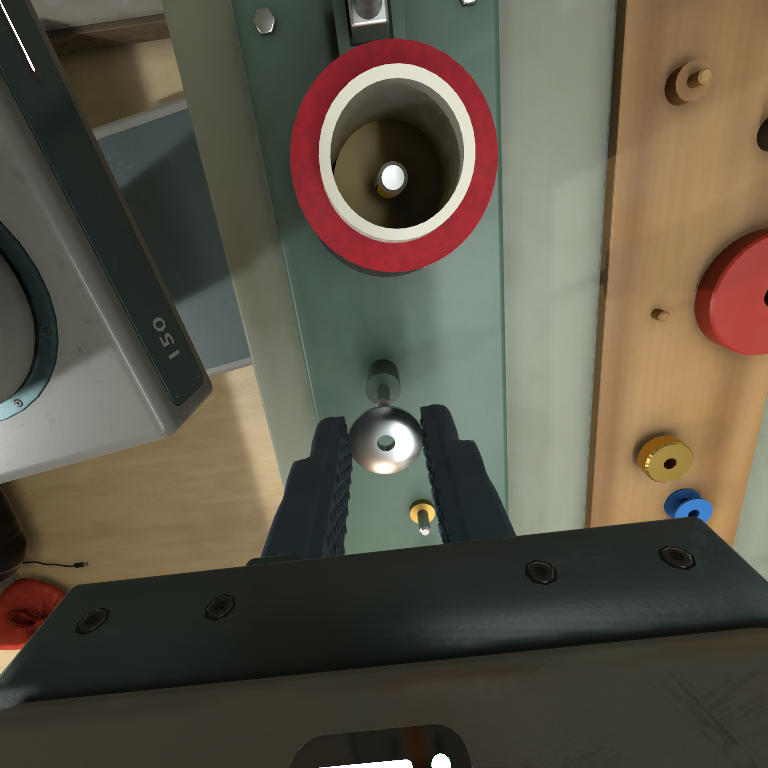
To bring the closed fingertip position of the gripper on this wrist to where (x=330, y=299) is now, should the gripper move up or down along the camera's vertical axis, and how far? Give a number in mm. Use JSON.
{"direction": "up", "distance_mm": 58}

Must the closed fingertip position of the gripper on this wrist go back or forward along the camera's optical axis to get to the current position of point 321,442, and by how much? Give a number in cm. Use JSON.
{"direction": "back", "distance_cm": 2.2}

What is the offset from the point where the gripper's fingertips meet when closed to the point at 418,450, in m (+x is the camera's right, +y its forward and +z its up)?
(0.012, -0.003, -0.006)

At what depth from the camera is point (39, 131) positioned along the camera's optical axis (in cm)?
24.8

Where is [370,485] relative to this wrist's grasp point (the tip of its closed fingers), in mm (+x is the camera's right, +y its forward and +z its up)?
(-8, 73, -37)

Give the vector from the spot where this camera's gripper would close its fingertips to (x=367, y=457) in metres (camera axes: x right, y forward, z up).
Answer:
(-0.007, -0.004, -0.008)

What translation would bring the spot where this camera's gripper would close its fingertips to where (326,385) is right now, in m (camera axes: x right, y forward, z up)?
(-0.029, 0.051, 0.018)

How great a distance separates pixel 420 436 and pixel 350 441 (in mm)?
26

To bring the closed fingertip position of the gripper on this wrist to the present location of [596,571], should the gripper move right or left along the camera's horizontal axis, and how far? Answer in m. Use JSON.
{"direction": "right", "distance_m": 0.032}

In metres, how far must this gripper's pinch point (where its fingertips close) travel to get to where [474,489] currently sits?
0.061

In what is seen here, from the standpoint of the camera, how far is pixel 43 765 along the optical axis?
49 millimetres

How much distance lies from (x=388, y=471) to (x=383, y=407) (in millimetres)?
27

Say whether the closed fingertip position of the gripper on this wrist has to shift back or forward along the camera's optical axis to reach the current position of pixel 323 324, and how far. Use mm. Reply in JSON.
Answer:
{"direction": "forward", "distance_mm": 39}

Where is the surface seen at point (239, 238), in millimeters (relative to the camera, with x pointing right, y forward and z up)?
(-68, 200, 69)

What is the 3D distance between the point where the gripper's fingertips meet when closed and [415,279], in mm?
76

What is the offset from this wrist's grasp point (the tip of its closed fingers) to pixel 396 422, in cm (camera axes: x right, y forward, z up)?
(0.4, -0.9, 0.5)

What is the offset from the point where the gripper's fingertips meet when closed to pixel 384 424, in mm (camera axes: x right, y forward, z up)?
(0, -9, 4)

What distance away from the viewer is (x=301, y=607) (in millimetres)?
65

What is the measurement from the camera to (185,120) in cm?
65.4

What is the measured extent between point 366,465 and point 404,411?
0.026 m
